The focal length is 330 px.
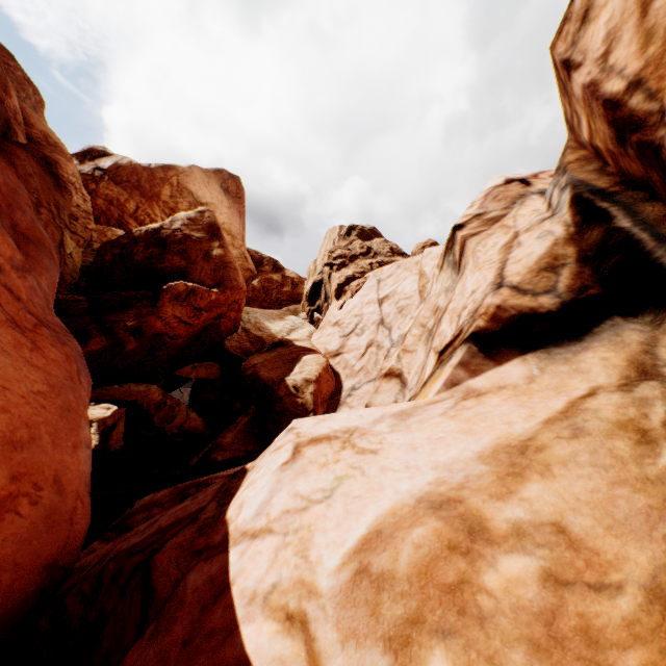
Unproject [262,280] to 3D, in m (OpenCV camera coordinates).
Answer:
(-8.96, -6.70, 42.47)

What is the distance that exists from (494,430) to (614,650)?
212 centimetres

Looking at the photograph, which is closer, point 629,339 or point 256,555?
point 256,555

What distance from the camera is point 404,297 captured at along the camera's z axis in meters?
21.8

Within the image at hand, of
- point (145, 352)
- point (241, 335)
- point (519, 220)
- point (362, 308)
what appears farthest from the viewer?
point (241, 335)

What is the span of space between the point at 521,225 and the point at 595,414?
4760 mm

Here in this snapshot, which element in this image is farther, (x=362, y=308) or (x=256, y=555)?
(x=362, y=308)

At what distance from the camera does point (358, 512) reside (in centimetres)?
381

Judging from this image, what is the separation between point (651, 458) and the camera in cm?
344

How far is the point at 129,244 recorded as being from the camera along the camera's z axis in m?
23.5

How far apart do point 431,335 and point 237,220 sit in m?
40.0

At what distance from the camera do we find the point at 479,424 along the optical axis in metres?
4.52

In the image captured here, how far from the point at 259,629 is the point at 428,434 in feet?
9.53

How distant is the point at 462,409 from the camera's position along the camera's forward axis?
4961 mm

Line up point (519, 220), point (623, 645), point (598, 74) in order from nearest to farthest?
1. point (623, 645)
2. point (598, 74)
3. point (519, 220)

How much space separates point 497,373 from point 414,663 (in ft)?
12.8

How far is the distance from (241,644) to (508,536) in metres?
2.58

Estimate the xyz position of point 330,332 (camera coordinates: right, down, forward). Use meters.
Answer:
(-0.20, -0.04, 25.94)

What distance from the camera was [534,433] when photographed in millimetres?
3996

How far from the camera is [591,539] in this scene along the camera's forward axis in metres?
3.03

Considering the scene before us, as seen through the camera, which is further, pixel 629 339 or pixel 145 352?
pixel 145 352

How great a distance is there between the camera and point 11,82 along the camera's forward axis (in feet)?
81.9

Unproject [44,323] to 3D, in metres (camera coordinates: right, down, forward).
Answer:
(-6.77, -0.23, 7.81)
